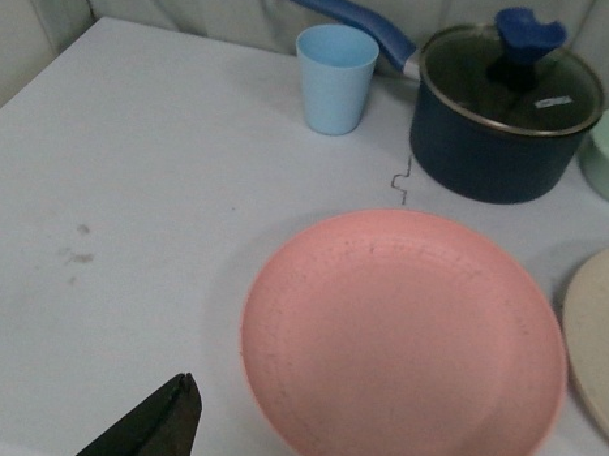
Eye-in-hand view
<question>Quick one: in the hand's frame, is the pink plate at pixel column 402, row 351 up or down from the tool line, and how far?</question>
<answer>down 0.171 m</answer>
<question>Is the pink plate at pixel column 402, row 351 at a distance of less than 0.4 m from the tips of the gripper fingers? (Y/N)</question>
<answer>Y</answer>
